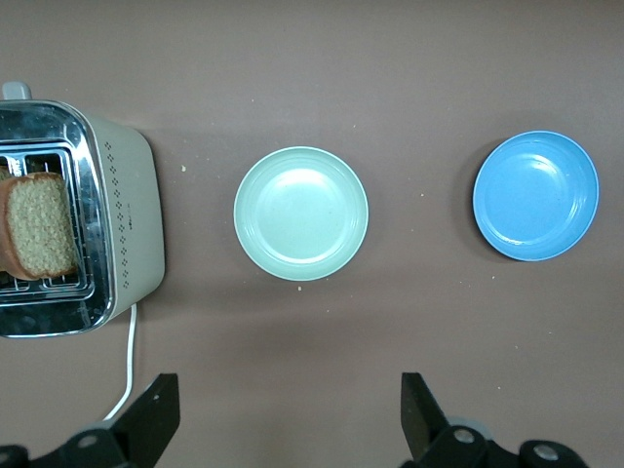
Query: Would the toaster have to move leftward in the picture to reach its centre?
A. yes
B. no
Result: B
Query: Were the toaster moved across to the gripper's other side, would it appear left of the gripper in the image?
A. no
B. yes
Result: A
